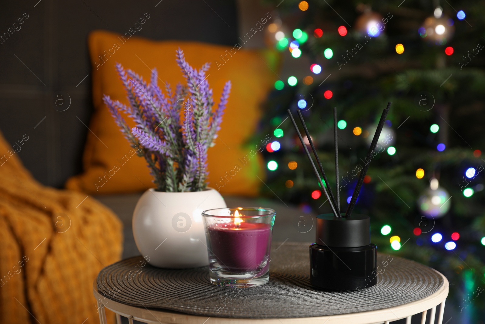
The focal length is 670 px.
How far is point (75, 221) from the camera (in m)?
1.178
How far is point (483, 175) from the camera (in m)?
1.404
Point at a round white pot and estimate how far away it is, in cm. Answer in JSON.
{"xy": [174, 226], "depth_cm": 80.9}
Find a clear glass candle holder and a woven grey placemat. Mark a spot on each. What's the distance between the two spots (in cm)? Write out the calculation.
Clear glass candle holder: pixel (239, 245), depth ≈ 71.9 cm
Woven grey placemat: pixel (269, 295), depth ≈ 70.3 cm
Gap in the image plane ≈ 6.0 cm
Depth gap = 71.9 − 70.3 = 1.6 cm
Distance = √(gap in the image plane² + depth gap²) = √(6.0² + 1.6²) = 6.2 cm
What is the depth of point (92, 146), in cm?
159.1
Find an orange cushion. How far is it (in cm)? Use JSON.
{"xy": [169, 73], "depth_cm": 157.4}
